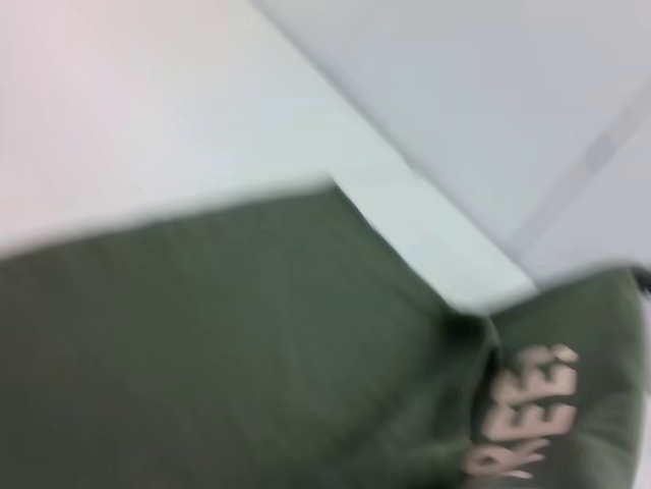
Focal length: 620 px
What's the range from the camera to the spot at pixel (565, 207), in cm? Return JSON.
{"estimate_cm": 66.0}

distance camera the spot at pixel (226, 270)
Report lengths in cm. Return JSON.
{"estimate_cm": 45.8}

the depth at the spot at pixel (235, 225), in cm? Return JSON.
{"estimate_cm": 50.2}

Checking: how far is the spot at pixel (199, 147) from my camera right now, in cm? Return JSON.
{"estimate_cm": 56.0}

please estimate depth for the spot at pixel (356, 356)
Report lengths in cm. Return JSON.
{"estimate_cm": 46.3}

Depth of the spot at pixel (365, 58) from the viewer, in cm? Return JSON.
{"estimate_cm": 80.1}

